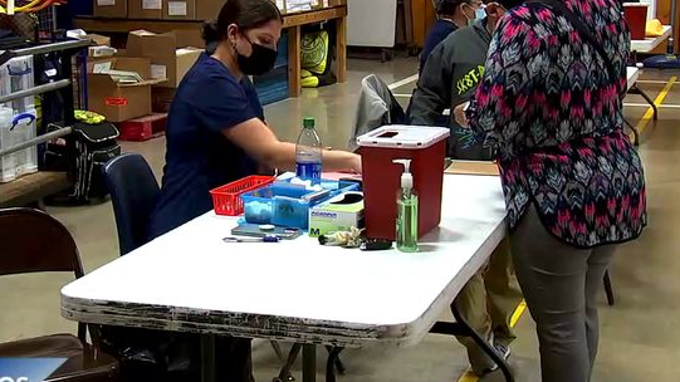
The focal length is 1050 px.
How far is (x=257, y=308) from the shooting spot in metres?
2.09

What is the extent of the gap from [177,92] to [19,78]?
257 centimetres

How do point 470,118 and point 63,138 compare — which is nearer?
point 470,118

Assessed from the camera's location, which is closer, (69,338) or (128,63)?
(69,338)

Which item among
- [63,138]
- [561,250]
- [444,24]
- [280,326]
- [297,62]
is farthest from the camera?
[297,62]

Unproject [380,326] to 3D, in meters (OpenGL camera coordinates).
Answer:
(0.08, -0.26, -1.99)

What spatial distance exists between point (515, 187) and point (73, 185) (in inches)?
154

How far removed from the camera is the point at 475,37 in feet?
12.9

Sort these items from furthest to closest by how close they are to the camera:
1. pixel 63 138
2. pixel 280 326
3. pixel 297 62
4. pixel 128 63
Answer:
pixel 297 62 > pixel 128 63 > pixel 63 138 > pixel 280 326

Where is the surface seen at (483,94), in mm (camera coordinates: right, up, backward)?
(338, 227, -2473)

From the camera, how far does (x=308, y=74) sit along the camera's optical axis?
35.6 feet

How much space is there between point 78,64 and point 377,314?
575cm

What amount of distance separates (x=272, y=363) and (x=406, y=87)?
718 centimetres

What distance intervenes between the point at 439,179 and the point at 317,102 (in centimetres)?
716

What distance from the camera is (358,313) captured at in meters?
2.05

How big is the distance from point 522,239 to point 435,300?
472 mm

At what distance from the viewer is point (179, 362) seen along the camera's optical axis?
2.71 metres

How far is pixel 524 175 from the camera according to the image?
2498 mm

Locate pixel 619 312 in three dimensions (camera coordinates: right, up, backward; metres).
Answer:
(1.14, -0.50, -4.30)

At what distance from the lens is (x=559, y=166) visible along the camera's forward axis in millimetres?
2443

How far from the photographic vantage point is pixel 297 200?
2700 mm

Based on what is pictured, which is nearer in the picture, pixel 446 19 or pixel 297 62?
pixel 446 19

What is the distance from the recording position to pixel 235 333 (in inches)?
81.9
